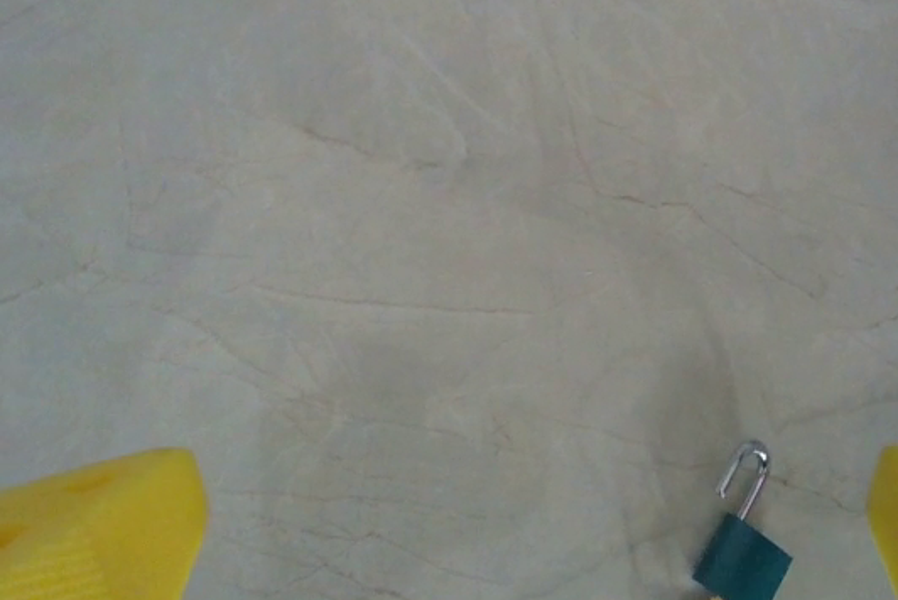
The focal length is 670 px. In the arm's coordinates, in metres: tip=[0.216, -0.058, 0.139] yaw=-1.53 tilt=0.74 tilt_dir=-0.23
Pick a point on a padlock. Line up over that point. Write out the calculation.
Padlock: at (743, 565)
Spot straight below the gripper: (439, 438)
Offset right in the image ≈ 0.095 m
Offset up in the image ≈ -0.041 m
Image right, in the arm's axes = (cos(yaw), sin(yaw)) = (cos(-1.53), sin(-1.53)) = (0.041, -0.999)
Image up, in the arm's axes = (-sin(yaw), cos(yaw)) = (0.999, 0.041)
Move = offset right × image right + offset up × image up = 0.095 × (0.041, -0.999) + (-0.041) × (0.999, 0.041) = (-0.037, -0.097) m
New position = tip + move = (0.216, -0.058) + (-0.037, -0.097) = (0.179, -0.155) m
Distance to move = √((-0.037)² + (-0.097)²) = 0.104 m
Already lined up (within 0.02 m)? 0.104 ≥ 0.02, so no
